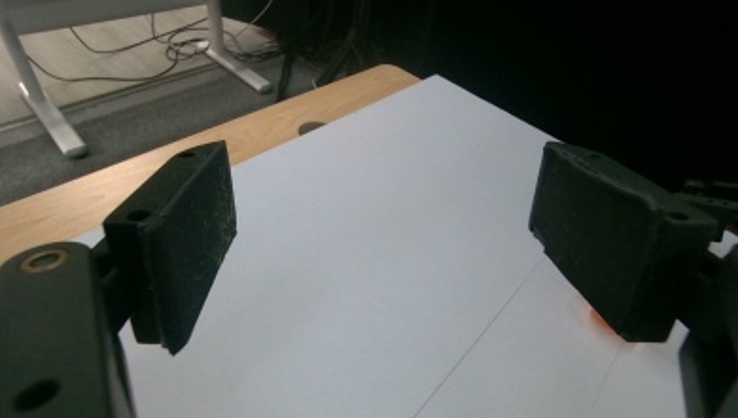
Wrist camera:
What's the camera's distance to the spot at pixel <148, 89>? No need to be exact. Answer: 69 inches
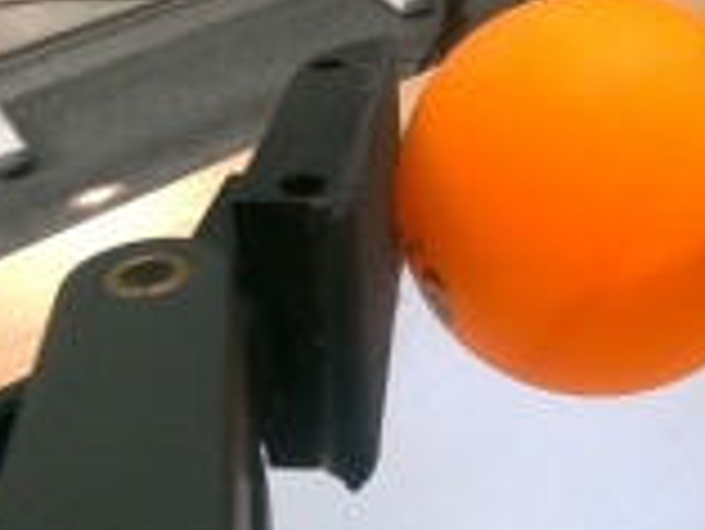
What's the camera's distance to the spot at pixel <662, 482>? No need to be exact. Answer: 14 inches
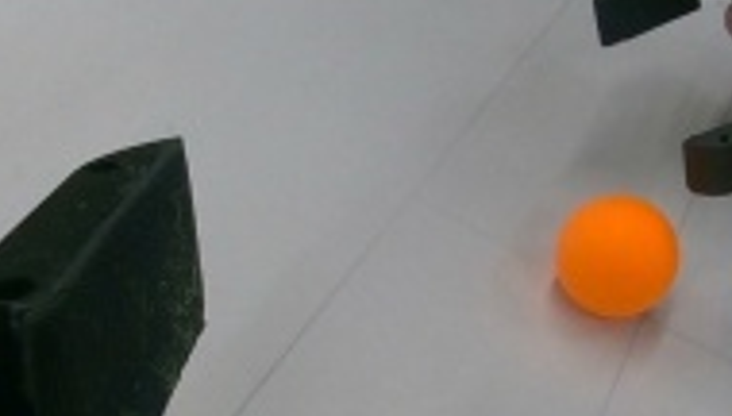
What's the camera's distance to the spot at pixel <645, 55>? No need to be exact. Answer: 16 inches
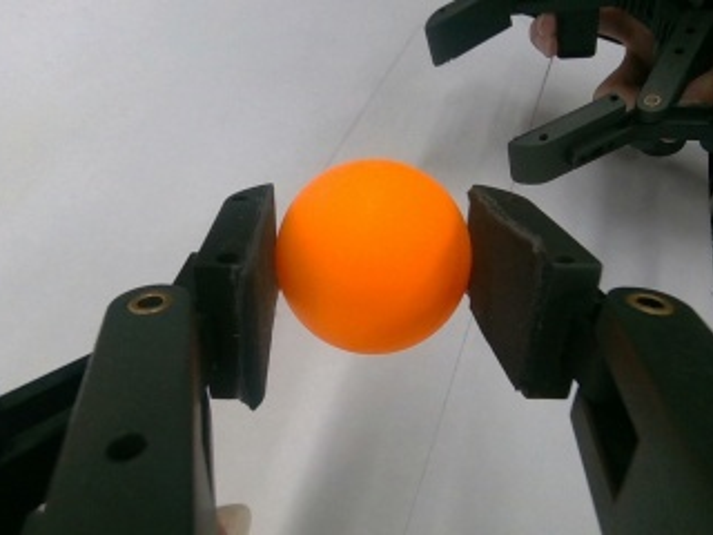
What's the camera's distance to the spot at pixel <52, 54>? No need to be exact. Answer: 10 inches
